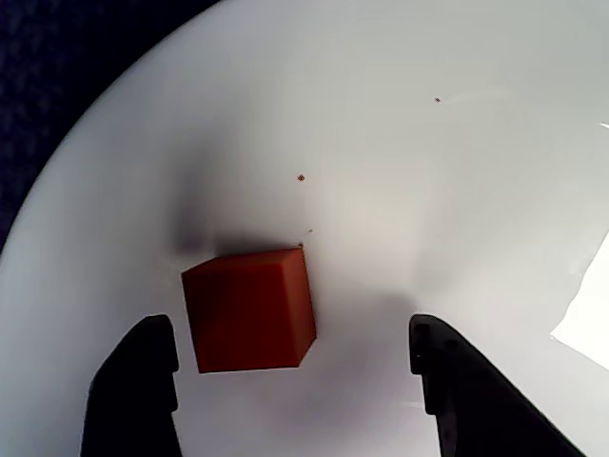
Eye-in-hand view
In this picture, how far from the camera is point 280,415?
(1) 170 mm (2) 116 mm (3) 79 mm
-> 2
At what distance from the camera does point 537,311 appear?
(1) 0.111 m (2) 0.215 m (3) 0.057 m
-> 1
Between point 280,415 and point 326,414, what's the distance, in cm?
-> 1.1 cm.
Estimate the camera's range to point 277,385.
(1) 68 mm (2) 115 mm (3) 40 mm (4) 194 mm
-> 2
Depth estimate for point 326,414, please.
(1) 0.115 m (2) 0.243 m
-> 1
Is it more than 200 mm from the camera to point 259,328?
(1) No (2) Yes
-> 1
